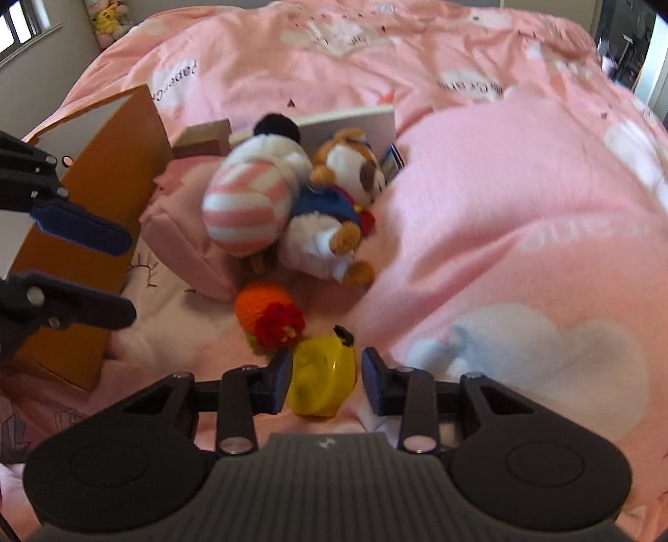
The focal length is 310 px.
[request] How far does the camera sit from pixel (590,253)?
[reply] The depth is 9.3 centimeters.
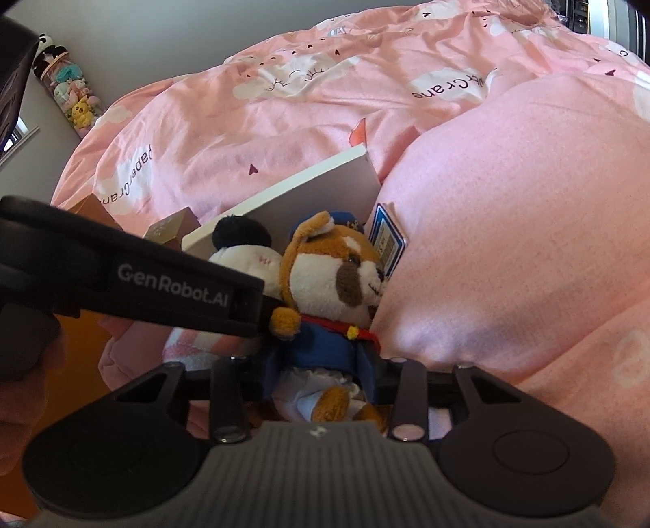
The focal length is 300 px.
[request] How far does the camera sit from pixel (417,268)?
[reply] The depth is 11.7 centimeters.
